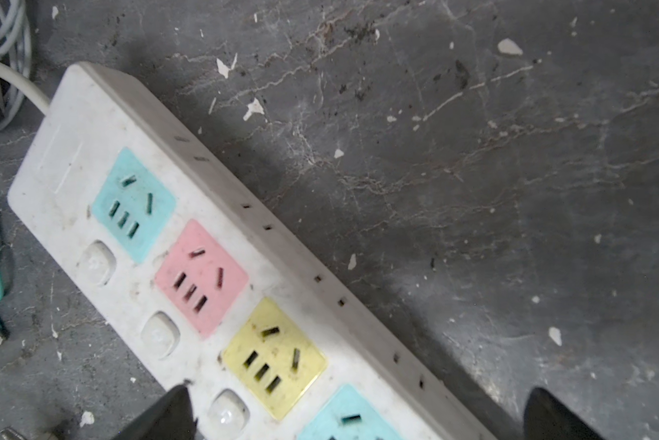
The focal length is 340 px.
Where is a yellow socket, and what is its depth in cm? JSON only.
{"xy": [272, 358], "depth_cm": 12.8}
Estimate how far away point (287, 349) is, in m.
0.126
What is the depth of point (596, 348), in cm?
12.7
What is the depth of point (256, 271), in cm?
12.8
